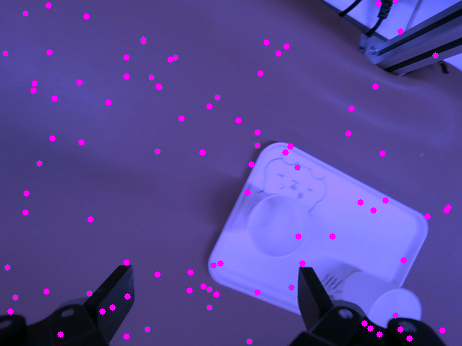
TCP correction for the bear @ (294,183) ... 0.100 m right, 0.030 m up
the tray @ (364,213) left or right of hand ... right
